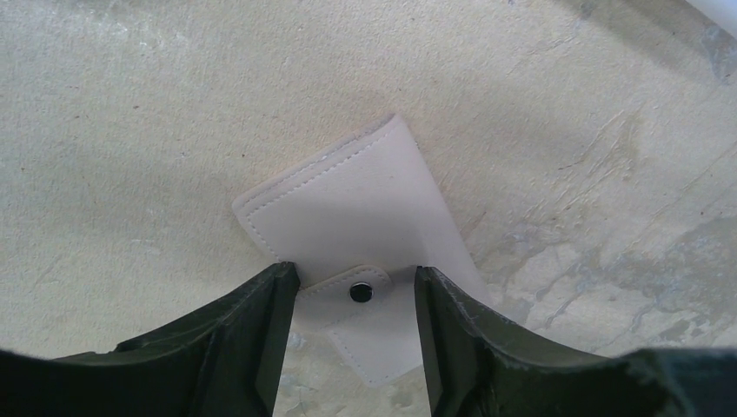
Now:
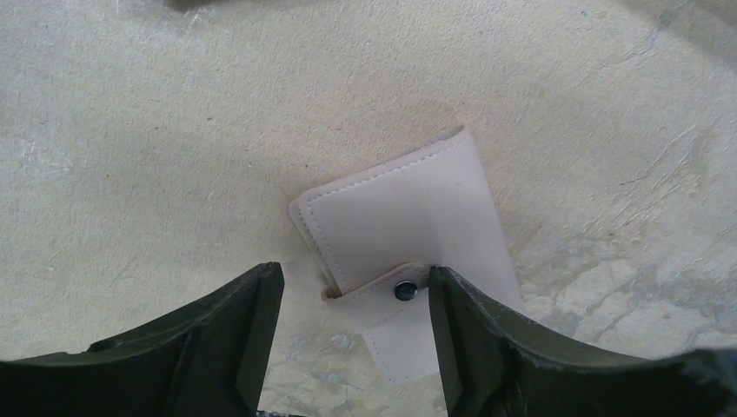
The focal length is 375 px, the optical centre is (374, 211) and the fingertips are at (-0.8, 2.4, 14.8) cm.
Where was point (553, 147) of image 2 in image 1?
[491, 132]
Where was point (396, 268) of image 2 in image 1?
[348, 271]
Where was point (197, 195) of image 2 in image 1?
[127, 188]
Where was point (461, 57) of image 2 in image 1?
[394, 44]
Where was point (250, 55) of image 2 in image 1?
[177, 40]
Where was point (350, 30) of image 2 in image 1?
[281, 16]
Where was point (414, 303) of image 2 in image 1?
[370, 305]
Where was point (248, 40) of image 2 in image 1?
[173, 24]
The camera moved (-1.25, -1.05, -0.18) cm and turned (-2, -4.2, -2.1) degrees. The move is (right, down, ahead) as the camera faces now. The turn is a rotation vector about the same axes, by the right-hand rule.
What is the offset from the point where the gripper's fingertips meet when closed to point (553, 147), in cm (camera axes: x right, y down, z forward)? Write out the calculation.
Match in image 1: (491, 132)
Lens distortion: small
With the camera's turn undone = (491, 132) rotated by (2, 4.2, 2.1) degrees = (526, 121)
Shift in x = 526 − 553 = -27 px
Pixels from centre = 526 − 374 = 152 px
Depth = (focal length × move right − pixels from centre × move ahead) / shift = (375 × (-1.25) − 152 × (-0.18)) / (-27) = (-468.75 − (-27.36)) / (-27) = -441.39 / (-27) = 16.3 cm
Right of the camera = (x − centre x) × depth / focal length = (553 − 374) × 16.3 / 375 = 7.8 cm
Down from the camera = (y − centre y) × depth / focal length = (147 − 211) × 16.3 / 375 = -2.8 cm
From the fingertips = (right, down, depth) − fingertips = (7.8, -2.8, 16.3) − (-0.8, 2.4, 14.8) = (8.6, -5.2, 1.5) cm
Between the fingers? no
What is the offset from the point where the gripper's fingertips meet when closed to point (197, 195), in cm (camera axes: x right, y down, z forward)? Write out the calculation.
Match in image 1: (127, 188)
Lens distortion: small
With the camera's turn undone = (127, 188) rotated by (2, 4.2, 2.1) degrees = (165, 168)
Shift in x = 165 − 197 = -32 px
Pixels from centre = 165 − 374 = -209 px
Depth = (focal length × move right − pixels from centre × move ahead) / shift = (375 × (-1.25) − (-209) × (-0.18)) / (-32) = (-468.75 − 37.62) / (-32) = -506.37 / (-32) = 15.8 cm
Right of the camera = (x − centre x) × depth / focal length = (197 − 374) × 15.8 / 375 = -7.5 cm
Down from the camera = (y − centre y) × depth / focal length = (195 − 211) × 15.8 / 375 = -0.7 cm
From the fingertips = (right, down, depth) − fingertips = (-7.5, -0.7, 15.8) − (-0.8, 2.4, 14.8) = (-6.7, -3.1, 1.0) cm
Between the fingers? no
